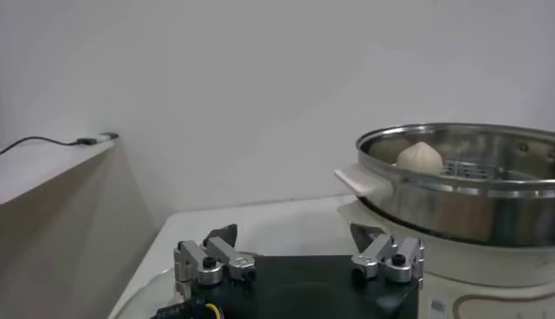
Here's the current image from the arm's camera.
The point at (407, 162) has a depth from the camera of 487 mm.
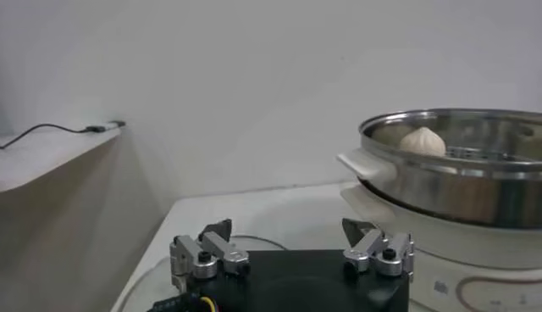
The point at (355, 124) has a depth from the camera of 730 mm.
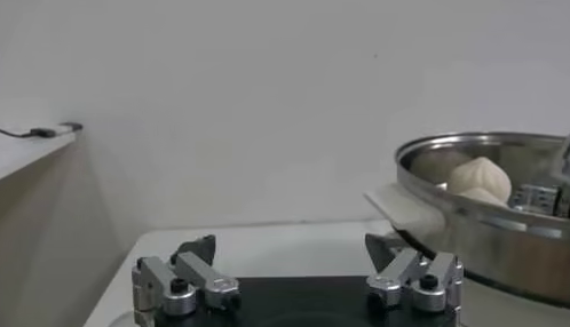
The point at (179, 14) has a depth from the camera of 647 mm.
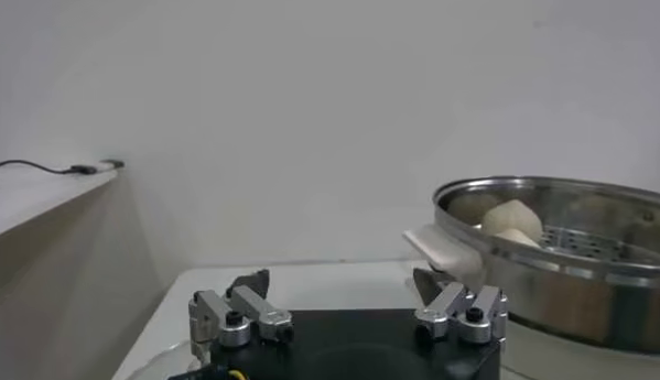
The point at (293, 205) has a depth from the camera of 728 mm.
